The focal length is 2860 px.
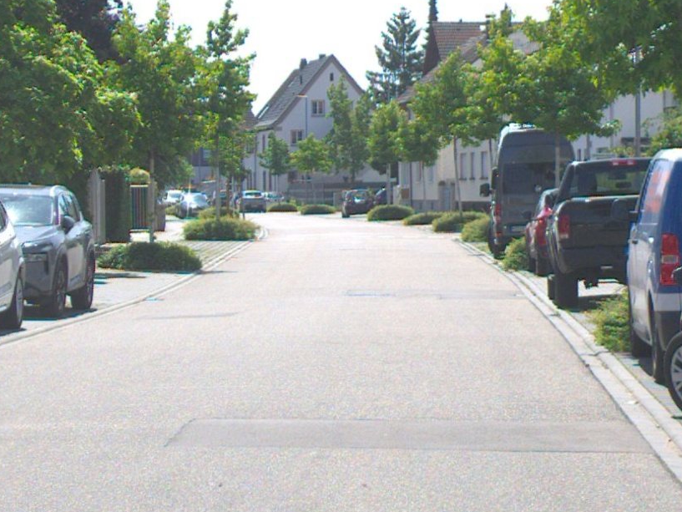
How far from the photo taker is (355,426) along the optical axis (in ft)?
62.1

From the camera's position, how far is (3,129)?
159ft

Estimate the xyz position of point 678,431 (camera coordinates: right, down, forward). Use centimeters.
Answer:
(224, 116, 1906)

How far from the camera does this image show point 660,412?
20.6m

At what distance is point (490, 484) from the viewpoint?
619 inches

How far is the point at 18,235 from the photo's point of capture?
31.6m

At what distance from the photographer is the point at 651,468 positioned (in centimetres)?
1656

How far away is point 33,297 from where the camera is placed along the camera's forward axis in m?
32.4

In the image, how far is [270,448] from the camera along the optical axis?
17.4m

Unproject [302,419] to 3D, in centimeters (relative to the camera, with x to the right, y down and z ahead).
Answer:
(-26, 110, 1936)

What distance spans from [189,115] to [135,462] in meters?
41.7

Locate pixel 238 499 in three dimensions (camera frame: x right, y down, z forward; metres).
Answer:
(-0.53, 1.25, 14.70)

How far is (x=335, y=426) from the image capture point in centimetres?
1887

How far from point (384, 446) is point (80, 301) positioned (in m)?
19.3
